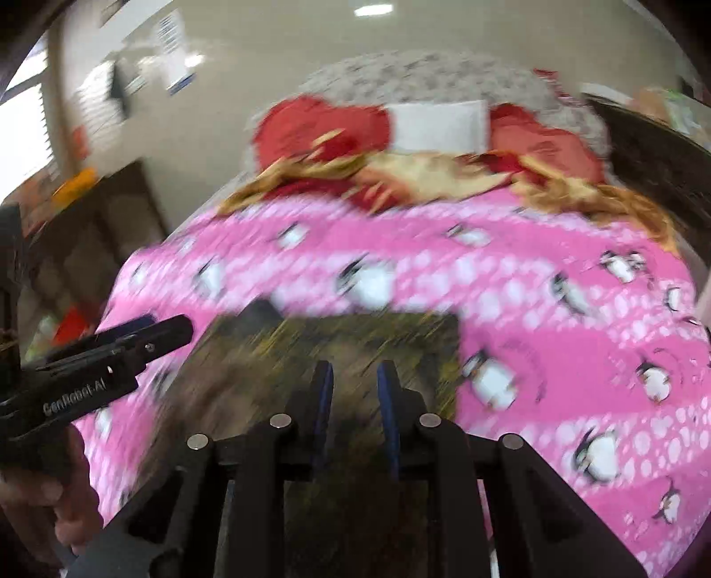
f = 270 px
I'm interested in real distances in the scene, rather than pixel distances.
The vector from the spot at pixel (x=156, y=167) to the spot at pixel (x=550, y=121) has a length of one thousand nine hundred thirty-eight millimetres.
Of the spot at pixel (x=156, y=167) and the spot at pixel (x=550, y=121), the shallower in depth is the spot at pixel (x=550, y=121).
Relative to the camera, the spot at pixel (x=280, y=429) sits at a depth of seventy-two millimetres.
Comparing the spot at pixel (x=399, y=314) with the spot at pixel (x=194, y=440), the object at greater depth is the spot at pixel (x=399, y=314).
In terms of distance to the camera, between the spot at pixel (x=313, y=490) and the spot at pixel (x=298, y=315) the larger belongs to the spot at pixel (x=298, y=315).
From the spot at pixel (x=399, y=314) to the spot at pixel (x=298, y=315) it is eighty-three millimetres.
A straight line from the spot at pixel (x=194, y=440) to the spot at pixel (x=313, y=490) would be ninety-six millimetres long.
